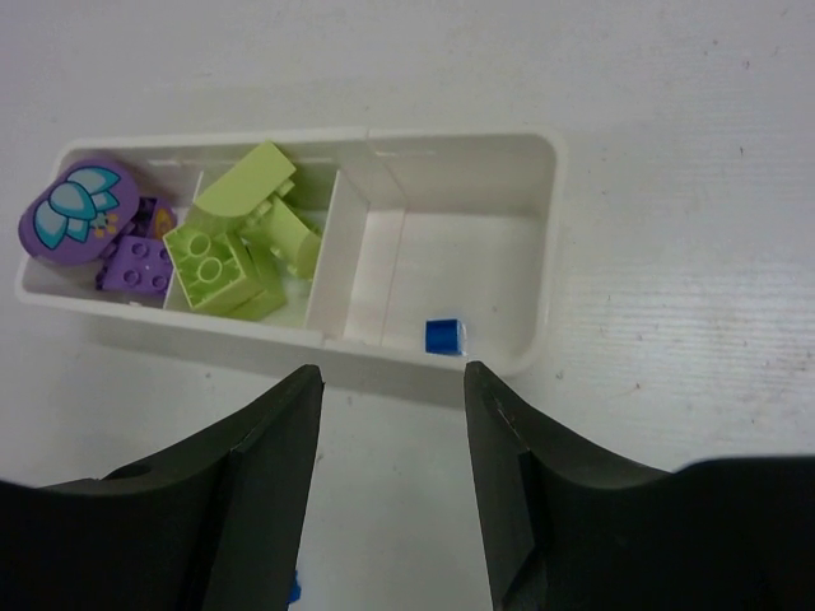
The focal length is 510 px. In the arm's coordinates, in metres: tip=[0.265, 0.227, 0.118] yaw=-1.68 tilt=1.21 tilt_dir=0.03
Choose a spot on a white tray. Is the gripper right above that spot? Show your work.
White tray: pixel (437, 219)
Where the gripper would land: (471, 408)
Gap right in the image ≈ -0.012 m
Gap up in the image ≈ 0.097 m
Image right, in the arm's axes = (cos(yaw), sin(yaw)) = (cos(-1.68), sin(-1.68)) = (-0.109, -0.994)
Image up, in the arm's axes = (-sin(yaw), cos(yaw)) = (0.994, -0.109)
Move = gap right × image right + gap up × image up = -0.012 × (-0.109, -0.994) + 0.097 × (0.994, -0.109) = (0.098, 0.001) m
New position = tip + move = (0.265, 0.227) + (0.098, 0.001) = (0.363, 0.228) m
Distance to move = √(0.098² + 0.001²) = 0.098 m
Lined up (within 0.02 m)? 0.098 ≥ 0.02, so no
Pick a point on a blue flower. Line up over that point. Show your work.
Blue flower: pixel (78, 204)
Where the gripper would land: (471, 408)
Gap right in the image ≈ -0.189 m
Gap up in the image ≈ 0.107 m
Image right, in the arm's axes = (cos(yaw), sin(yaw)) = (cos(-1.68), sin(-1.68)) = (-0.109, -0.994)
Image up, in the arm's axes = (-sin(yaw), cos(yaw)) = (0.994, -0.109)
Move = gap right × image right + gap up × image up = -0.189 × (-0.109, -0.994) + 0.107 × (0.994, -0.109) = (0.127, 0.176) m
New position = tip + move = (0.265, 0.227) + (0.127, 0.176) = (0.392, 0.403) m
Distance to move = √(0.127² + 0.176²) = 0.217 m
Lined up before the move (within 0.02 m)? 0.217 ≥ 0.02, so no
